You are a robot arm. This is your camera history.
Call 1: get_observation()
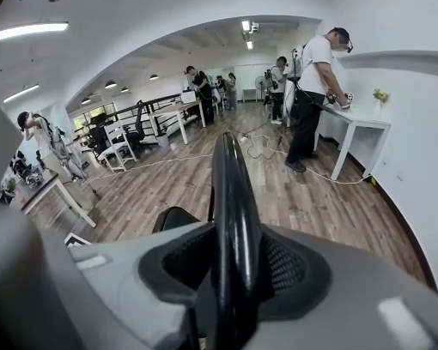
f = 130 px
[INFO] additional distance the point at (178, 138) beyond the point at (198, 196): 1.74m.
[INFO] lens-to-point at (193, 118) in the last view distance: 4.62m.
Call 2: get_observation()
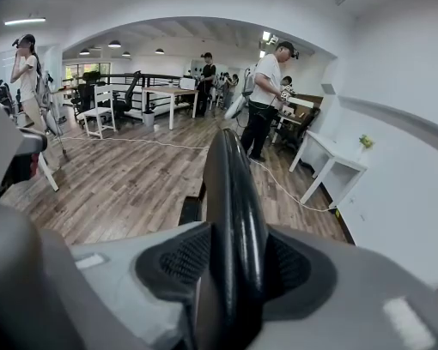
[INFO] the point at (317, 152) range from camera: 2.14m.
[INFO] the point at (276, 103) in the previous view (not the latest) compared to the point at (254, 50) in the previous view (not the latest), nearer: The point at (276, 103) in the previous view (not the latest).
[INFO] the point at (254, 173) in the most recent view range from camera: 1.90m.
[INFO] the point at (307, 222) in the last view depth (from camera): 1.29m.
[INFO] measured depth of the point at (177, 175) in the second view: 1.60m.
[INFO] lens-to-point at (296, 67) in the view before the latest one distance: 0.96m.
